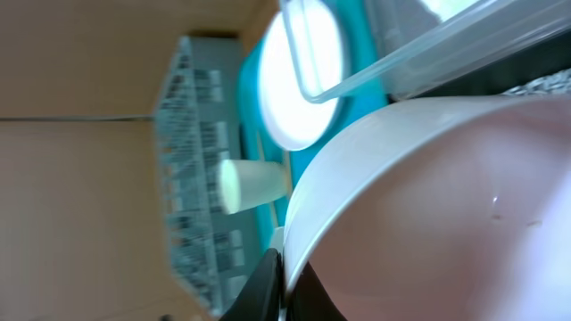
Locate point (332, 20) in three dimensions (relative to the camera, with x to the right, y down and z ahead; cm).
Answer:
(5.1, -14.5, 30.0)

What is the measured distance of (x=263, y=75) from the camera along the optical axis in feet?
1.438

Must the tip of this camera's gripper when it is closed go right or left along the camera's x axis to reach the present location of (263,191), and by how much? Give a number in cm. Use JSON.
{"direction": "left", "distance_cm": 2.7}

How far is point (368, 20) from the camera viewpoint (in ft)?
0.911

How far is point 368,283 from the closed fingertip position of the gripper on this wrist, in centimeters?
6.0

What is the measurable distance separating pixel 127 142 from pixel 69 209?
28.6cm

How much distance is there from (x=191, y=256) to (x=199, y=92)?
463 mm

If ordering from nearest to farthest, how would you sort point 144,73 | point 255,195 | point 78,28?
1. point 255,195
2. point 78,28
3. point 144,73

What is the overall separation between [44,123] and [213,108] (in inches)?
31.30

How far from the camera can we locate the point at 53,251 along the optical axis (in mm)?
889

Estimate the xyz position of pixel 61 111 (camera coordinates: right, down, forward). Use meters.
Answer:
(-0.669, -0.145, 0.865)

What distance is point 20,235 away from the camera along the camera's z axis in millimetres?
858

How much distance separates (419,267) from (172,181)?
2.823 ft

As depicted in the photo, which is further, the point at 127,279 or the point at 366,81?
the point at 127,279

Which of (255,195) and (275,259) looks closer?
(275,259)

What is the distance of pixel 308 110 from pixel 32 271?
100.2cm

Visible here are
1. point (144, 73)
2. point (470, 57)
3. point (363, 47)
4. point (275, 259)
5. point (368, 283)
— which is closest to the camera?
point (275, 259)

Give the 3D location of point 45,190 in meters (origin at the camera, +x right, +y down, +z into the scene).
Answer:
(-0.755, 0.099, 0.910)

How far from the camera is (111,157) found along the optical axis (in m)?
1.020

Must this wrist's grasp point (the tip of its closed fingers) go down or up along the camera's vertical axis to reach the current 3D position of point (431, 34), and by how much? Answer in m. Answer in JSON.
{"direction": "up", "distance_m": 0.095}

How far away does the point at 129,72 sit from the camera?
2.190 feet

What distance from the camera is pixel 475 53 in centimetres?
16.9

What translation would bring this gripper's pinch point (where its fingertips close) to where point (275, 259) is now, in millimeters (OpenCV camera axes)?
(-2, -6, -11)

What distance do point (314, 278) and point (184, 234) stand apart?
0.822 meters

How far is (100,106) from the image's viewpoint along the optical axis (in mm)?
875

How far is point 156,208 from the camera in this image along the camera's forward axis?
1056mm
